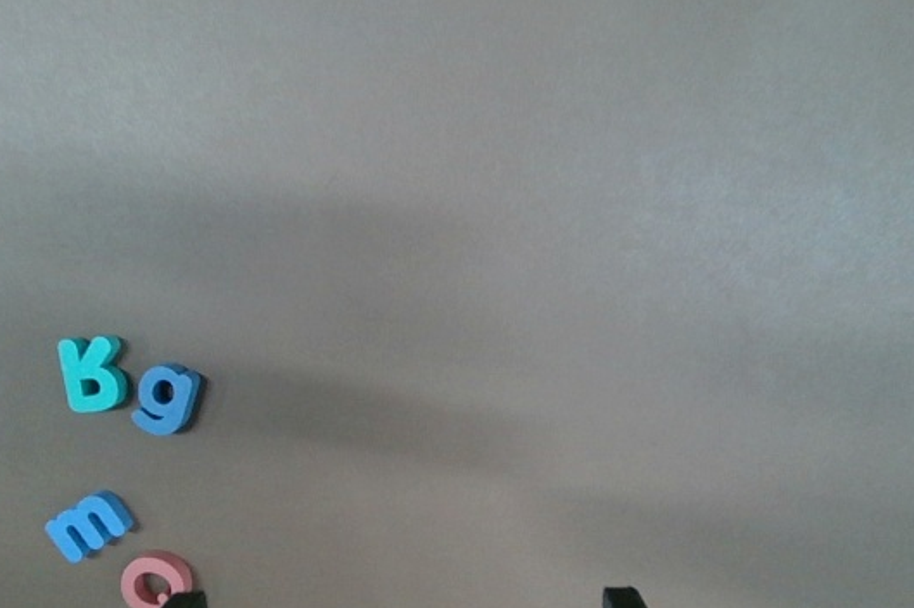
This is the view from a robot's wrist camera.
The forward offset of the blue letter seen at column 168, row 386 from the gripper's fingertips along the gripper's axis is 5.8 inches.
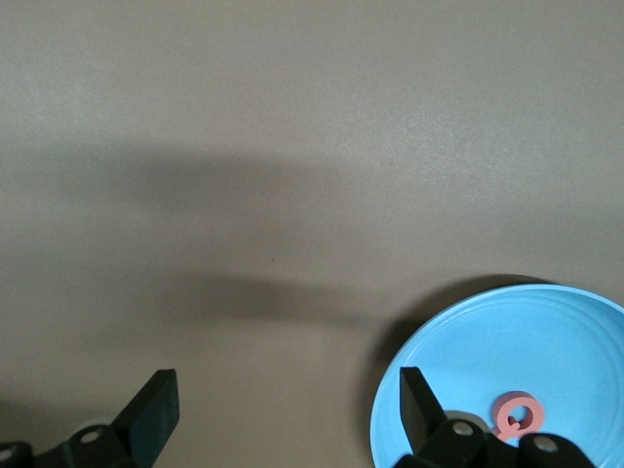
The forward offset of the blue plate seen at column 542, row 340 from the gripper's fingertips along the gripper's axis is 3.3 inches.
